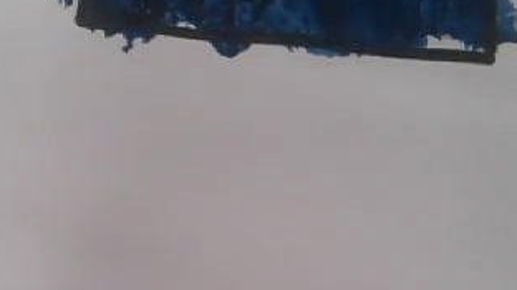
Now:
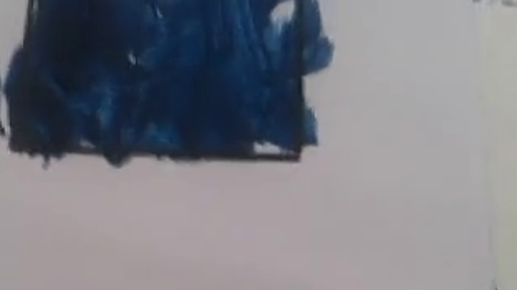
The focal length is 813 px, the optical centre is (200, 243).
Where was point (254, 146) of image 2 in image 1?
[426, 39]
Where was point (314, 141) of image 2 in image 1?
[513, 39]
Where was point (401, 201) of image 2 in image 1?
out of view
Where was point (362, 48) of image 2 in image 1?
out of view
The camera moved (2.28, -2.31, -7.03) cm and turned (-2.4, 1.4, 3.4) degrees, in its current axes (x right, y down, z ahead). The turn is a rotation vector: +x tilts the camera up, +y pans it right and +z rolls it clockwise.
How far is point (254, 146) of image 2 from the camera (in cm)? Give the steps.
In image 1: (426, 39)
Lens distortion: small
Corrected for the turn = (426, 39) rotated by (2.4, -1.4, -3.4) degrees = (394, -9)
Disparity in y = -9 - 146 = -155 px
Pixels from centre = -9 - 243 = -252 px
Depth = (focal length * move down - pixels from centre * move ahead) / disparity = (813 * (-2.31) - (-252) * (-7.03)) / (-155) = (-1878.03 - 1771.56) / (-155) = -3649.59 / (-155) = 23.5 cm
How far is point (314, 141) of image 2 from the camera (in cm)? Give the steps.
In image 1: (513, 39)
Lens distortion: small
Corrected for the turn = (513, 39) rotated by (2.4, -1.4, -3.4) degrees = (480, -13)
Disparity in x = 480 - 314 = 166 px
Pixels from centre = 480 - 200 = 280 px
Depth = (focal length * move right - pixels from centre * move ahead) / disparity = (813 * 2.28 - 280 * (-7.03)) / 166 = (1853.64 - (-1968.4)) / 166 = 3822.04 / 166 = 23.0 cm
